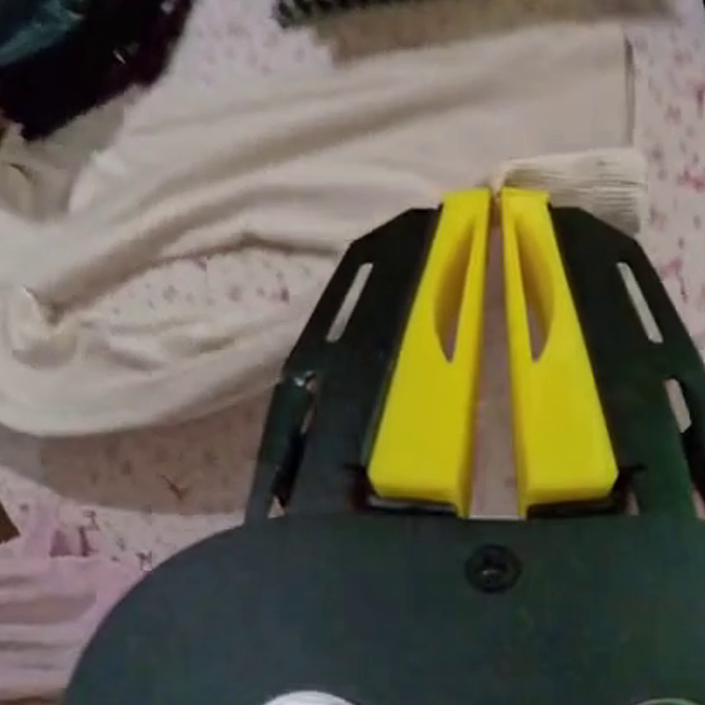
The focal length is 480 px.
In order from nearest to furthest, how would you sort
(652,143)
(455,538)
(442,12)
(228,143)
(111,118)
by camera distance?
(455,538) < (652,143) < (442,12) < (228,143) < (111,118)

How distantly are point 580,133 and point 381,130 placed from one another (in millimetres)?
196

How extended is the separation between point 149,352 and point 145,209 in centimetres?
18.6

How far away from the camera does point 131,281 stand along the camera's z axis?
55.1 centimetres

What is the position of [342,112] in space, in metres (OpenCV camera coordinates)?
(-0.019, -0.245, 0.466)

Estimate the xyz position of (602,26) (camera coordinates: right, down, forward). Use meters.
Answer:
(0.240, -0.315, 0.353)

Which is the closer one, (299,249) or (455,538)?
(455,538)

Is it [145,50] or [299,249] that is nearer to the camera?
[299,249]

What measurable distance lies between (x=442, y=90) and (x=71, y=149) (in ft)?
2.083

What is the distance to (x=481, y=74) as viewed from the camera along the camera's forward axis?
1.323 feet

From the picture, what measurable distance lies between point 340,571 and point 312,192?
1.447 feet

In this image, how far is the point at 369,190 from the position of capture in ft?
1.409

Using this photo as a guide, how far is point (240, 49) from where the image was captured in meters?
0.577

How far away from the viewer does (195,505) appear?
0.446m

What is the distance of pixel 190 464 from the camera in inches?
17.99

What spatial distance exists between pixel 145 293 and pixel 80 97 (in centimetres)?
43.7

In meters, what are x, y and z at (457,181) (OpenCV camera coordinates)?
(0.089, -0.146, 0.393)

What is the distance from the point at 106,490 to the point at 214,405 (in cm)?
18.3

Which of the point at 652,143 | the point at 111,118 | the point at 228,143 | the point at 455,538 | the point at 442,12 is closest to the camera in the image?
the point at 455,538

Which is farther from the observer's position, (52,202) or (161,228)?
(52,202)

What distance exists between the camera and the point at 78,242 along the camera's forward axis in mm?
586

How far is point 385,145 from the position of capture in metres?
0.435

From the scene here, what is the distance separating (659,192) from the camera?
311 millimetres
